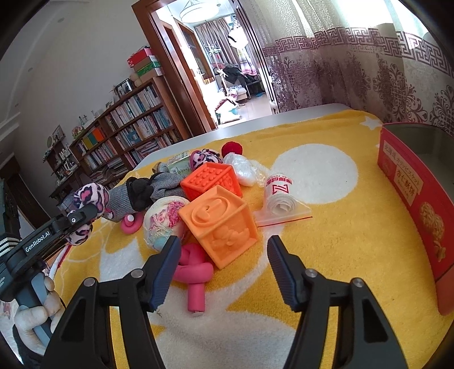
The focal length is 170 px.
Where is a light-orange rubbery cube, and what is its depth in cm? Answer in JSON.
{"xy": [221, 224], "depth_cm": 14.7}
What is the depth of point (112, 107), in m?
1.361
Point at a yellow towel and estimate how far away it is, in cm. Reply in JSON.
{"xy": [326, 255], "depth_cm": 12.9}
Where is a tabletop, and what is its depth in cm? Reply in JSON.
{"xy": [312, 109], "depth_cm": 44.5}
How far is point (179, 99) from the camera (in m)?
1.481
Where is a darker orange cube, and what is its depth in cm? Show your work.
Pixel: (212, 178)
Opposite edges: (180, 183), (237, 178)
Size in the image = √((237 − 180)² + (183 − 178)²) = 57 px
Physical size ≈ 7.4 cm
Distance = focal length × physical size / size in the image = 170 × 7.4 / 57 = 22.1 cm
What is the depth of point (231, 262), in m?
0.164
